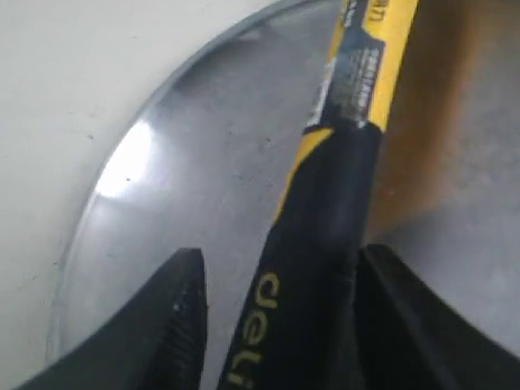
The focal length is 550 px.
### I need to line up with the hammer @ x=295, y=317. How far sideways? A rough figure will do. Spell it out.
two millimetres to the right

